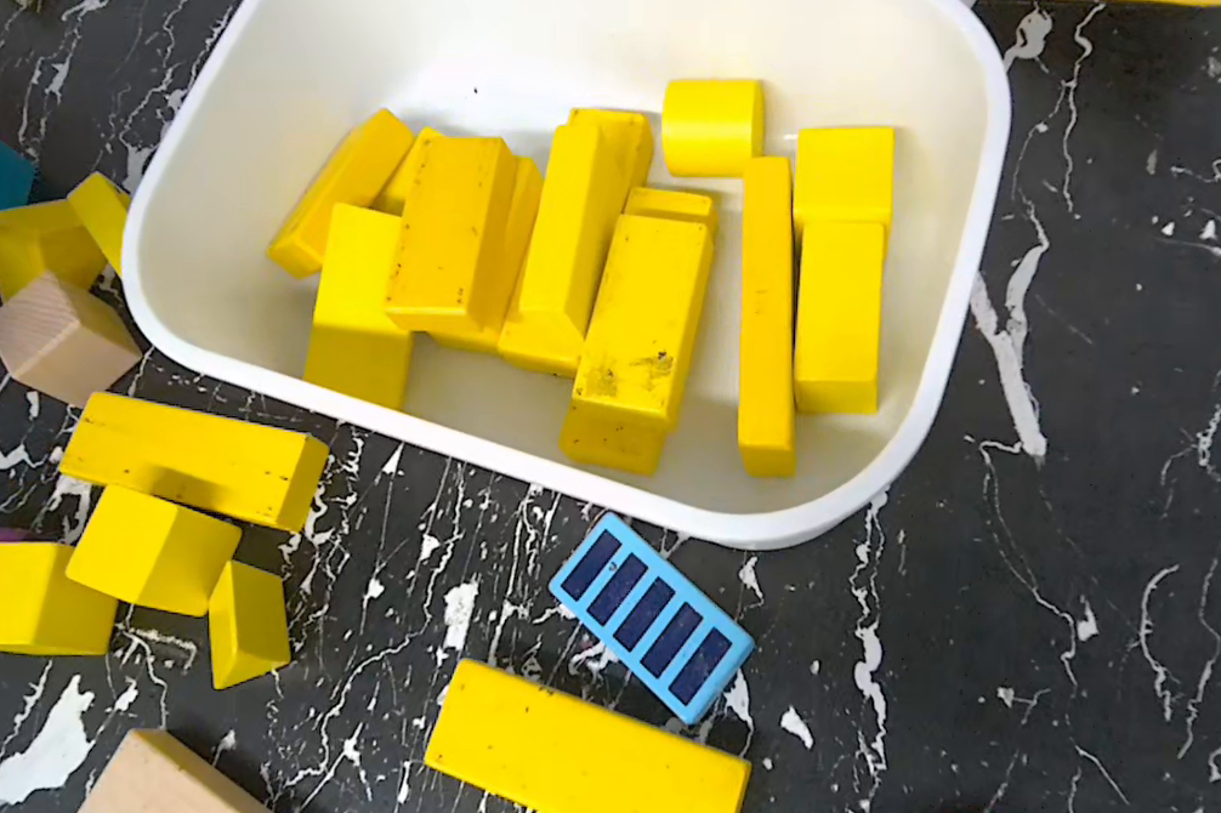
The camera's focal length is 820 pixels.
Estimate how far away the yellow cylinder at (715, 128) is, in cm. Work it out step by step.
True size ≈ 3.3 cm
Edge pixels: (663, 128), (762, 128)
Size in pixels = 762 − 663 = 99 px
Distance = focal length × true size ÷ size in pixels = 820 × 3.3 ÷ 99 = 27.3 cm
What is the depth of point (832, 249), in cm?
25.0
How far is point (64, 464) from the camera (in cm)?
28.3
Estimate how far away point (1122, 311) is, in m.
0.261
